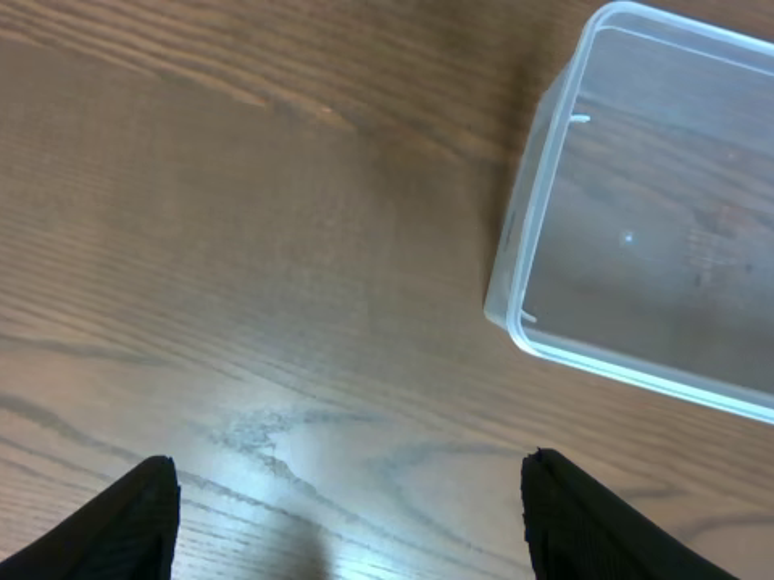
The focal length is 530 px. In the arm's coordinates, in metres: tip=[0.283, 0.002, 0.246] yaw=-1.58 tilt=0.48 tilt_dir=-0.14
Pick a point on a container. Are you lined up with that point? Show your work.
Container: pixel (687, 279)
Where the gripper would land: (344, 349)
Gap right in the picture ≈ 0.239 m
Gap up in the picture ≈ 0.050 m
Picture right, in the arm's axes = (cos(yaw), sin(yaw)) = (cos(-1.58), sin(-1.58)) = (-0.009, -1.000)
Picture up, in the arm's axes = (-sin(yaw), cos(yaw)) = (1.000, -0.009)
Move = gap right * picture right + gap up * picture up = 0.239 * (-0.009, -1.000) + 0.050 * (1.000, -0.009) = (0.048, -0.239) m
Goal = tip + move = (0.283, 0.002) + (0.048, -0.239) = (0.331, -0.237) m
Length of the move = sqrt(0.048^2 + (-0.239)^2) = 0.244 m
Lined up (within 0.02 m)? 0.244 >= 0.02, so no
